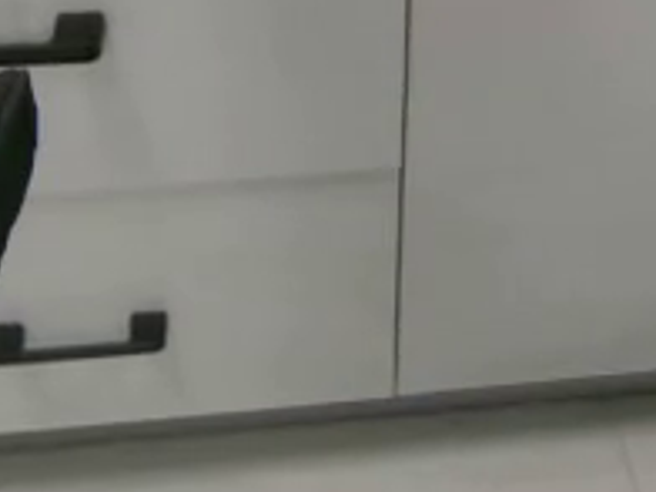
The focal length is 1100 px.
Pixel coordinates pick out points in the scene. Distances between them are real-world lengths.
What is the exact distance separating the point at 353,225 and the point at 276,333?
0.100 m

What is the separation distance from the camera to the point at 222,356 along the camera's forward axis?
2.169 feet

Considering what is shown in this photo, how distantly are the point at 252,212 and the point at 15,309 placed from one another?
15.0 centimetres

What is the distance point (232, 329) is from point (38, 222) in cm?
13.6

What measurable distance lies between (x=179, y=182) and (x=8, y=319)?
14.6 cm

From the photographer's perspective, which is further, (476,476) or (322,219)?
(476,476)

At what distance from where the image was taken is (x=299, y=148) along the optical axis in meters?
0.537

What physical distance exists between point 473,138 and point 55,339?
0.884ft

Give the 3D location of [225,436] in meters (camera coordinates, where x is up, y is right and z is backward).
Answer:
(-0.136, -0.073, -0.801)

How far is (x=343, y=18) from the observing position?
0.479 m

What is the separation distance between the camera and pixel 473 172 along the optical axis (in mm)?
560

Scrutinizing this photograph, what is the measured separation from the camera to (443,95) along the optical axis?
518mm

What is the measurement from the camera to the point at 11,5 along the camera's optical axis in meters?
0.463

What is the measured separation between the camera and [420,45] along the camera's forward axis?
494 mm

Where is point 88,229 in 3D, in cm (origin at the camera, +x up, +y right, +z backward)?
(1.0, -12.3, -56.8)

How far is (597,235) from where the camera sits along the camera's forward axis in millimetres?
607

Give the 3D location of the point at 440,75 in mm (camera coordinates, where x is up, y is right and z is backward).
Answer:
(81, 53, -509)

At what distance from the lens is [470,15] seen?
48.3 cm

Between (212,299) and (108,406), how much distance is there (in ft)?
0.397
